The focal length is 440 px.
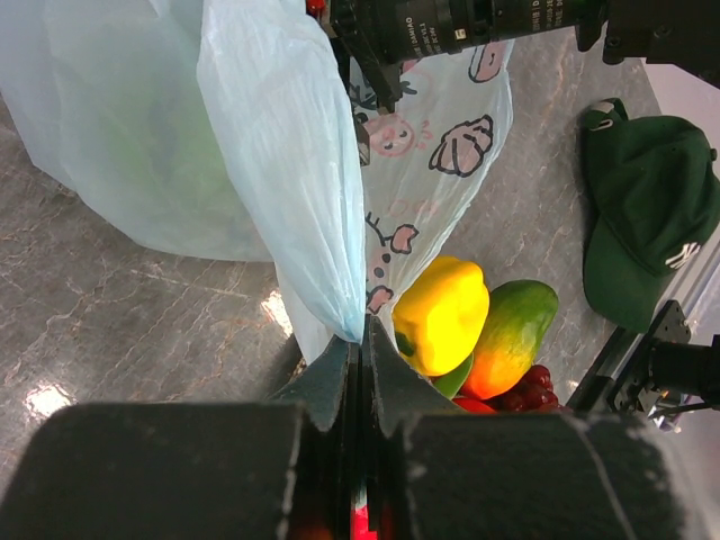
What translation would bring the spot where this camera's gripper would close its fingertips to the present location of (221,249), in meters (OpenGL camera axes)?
(-0.098, 0.034, -0.154)

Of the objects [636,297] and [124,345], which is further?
[636,297]

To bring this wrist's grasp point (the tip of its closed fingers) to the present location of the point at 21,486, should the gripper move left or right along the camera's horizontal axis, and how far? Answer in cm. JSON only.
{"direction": "left", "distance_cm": 2.2}

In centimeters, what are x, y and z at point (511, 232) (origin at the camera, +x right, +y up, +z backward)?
(15.0, 4.1, -45.6)

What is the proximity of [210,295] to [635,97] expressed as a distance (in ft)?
1.989

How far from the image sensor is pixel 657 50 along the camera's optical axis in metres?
0.175

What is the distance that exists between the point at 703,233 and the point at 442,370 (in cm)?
37.5

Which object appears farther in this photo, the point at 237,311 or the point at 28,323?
the point at 237,311

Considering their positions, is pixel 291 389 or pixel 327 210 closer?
pixel 291 389

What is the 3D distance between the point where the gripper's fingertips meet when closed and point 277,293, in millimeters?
189

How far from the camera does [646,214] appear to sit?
48.2 cm

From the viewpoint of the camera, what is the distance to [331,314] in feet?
0.404

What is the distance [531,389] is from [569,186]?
0.833ft

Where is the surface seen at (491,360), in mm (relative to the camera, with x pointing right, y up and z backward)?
(101, -72, -355)

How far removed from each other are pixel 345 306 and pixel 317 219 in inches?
1.07

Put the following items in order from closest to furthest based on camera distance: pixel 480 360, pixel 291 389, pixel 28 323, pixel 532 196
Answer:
pixel 291 389 < pixel 28 323 < pixel 480 360 < pixel 532 196

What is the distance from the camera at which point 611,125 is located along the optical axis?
0.498 m

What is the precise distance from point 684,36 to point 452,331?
0.203 meters

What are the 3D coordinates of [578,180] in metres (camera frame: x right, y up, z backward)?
(0.251, 0.107, -0.518)

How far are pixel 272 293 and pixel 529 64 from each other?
382 millimetres

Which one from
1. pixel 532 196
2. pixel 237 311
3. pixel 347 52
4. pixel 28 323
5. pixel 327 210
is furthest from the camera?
pixel 532 196

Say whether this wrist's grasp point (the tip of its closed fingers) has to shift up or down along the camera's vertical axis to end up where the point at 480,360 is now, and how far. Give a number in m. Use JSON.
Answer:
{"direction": "down", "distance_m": 0.053}

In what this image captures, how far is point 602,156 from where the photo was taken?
19.41 inches

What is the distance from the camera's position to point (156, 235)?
0.928 feet

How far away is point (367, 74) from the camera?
0.226 metres

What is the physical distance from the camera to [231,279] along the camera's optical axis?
0.310 metres

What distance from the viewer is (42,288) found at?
254mm
